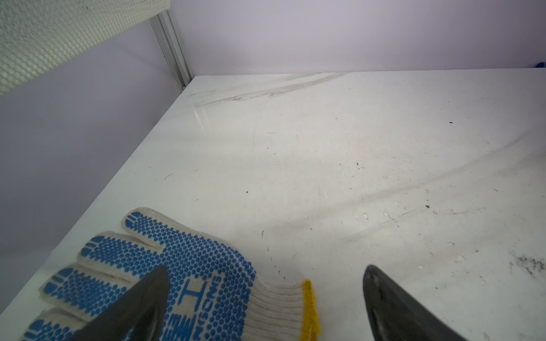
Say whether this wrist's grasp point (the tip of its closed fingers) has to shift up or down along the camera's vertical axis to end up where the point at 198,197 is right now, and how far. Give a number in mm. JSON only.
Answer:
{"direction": "up", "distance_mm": 21}

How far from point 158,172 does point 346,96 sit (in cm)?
29.4

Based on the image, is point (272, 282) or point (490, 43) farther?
point (490, 43)

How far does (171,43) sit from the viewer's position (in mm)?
388

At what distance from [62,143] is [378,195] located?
34.5 cm

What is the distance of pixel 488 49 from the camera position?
0.325 meters

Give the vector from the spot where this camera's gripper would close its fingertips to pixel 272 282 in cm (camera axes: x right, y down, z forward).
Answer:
(0.4, 3.3, 5.6)

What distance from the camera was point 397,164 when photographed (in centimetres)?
21.2

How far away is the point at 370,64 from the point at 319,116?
19.3 centimetres

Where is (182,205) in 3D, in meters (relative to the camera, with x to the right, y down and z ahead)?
(-0.092, 0.038, 0.206)

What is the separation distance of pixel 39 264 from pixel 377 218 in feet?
1.075

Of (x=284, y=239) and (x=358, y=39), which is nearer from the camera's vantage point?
(x=284, y=239)

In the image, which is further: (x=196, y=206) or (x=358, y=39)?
(x=358, y=39)

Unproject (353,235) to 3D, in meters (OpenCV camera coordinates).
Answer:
(0.075, 0.055, 0.168)

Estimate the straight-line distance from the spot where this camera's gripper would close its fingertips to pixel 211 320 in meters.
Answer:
0.075

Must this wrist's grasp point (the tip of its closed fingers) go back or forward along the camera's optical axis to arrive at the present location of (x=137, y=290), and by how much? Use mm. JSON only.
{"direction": "back", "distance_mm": 19}

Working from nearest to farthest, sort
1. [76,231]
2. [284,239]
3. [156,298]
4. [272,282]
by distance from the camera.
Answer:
1. [156,298]
2. [272,282]
3. [284,239]
4. [76,231]

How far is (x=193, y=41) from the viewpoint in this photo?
0.400m

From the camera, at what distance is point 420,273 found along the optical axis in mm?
145

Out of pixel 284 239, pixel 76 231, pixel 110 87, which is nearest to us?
pixel 284 239

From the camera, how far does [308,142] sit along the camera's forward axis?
0.818 feet

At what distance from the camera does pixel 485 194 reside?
0.180m

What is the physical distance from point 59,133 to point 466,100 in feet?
1.706

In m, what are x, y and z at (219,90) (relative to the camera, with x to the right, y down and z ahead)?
(-0.092, -0.135, 0.362)

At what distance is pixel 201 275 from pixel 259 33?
390 mm

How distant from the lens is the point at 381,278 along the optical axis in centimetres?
8.2

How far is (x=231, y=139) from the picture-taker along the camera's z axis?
0.881 ft
